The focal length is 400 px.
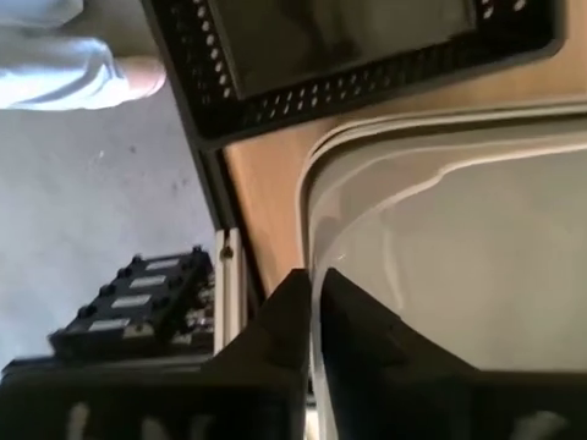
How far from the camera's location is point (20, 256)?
4.669 ft

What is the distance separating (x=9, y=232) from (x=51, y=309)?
33.9 centimetres

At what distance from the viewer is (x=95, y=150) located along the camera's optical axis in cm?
126.2

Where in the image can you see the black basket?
[352, 36]

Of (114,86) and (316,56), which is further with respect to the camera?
(114,86)

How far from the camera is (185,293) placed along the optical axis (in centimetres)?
45.2

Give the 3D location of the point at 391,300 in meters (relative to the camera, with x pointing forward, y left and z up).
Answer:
(0.167, -0.041, -0.033)

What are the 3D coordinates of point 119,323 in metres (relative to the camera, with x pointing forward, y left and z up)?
(0.404, 0.181, -0.107)

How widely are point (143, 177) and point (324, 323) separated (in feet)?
4.27

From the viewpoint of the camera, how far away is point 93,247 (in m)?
1.39

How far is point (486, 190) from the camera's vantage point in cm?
16.7

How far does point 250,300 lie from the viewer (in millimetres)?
342

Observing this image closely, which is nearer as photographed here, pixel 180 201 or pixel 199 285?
pixel 199 285

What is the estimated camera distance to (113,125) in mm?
1229

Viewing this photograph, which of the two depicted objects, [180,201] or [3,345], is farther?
[3,345]

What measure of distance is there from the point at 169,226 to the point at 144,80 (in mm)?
474

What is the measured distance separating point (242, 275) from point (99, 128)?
1.14 meters

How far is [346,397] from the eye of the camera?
0.08m
